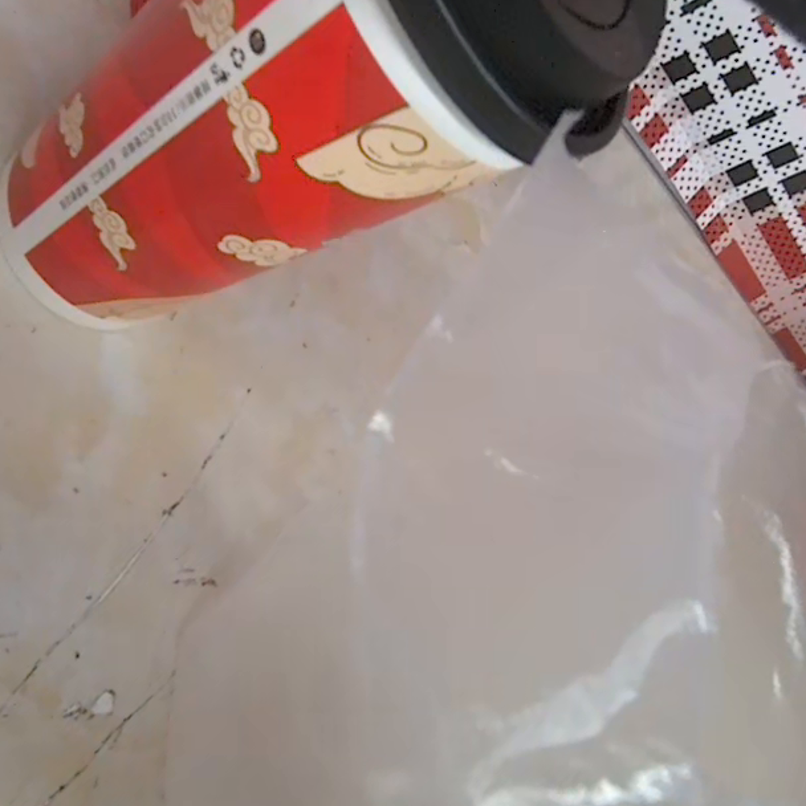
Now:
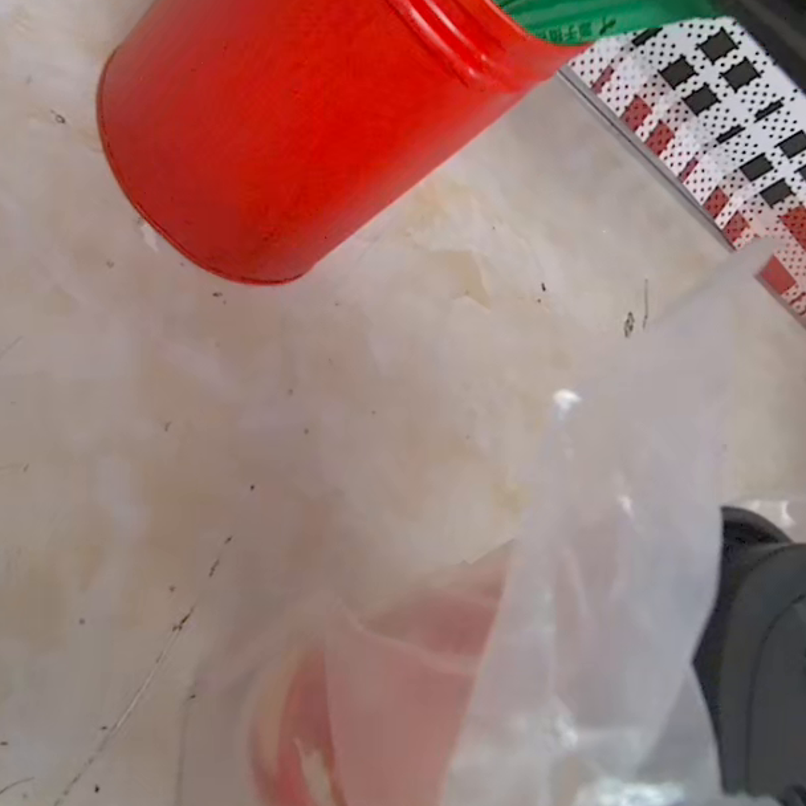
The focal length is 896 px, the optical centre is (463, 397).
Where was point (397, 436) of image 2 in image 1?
[388, 367]
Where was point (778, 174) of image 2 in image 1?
[762, 182]
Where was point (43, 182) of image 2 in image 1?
[72, 53]
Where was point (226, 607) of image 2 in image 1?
[214, 502]
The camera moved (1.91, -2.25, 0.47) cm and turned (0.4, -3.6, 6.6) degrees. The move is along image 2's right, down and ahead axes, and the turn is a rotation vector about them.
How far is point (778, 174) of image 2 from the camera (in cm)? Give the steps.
In image 1: (762, 182)
Lens distortion: small, but non-square pixels can throw off triangulation
Estimated depth ≈ 71.9 cm
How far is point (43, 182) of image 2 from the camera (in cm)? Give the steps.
In image 1: (72, 53)
Lens distortion: small, but non-square pixels can throw off triangulation
Estimated depth ≈ 30.0 cm
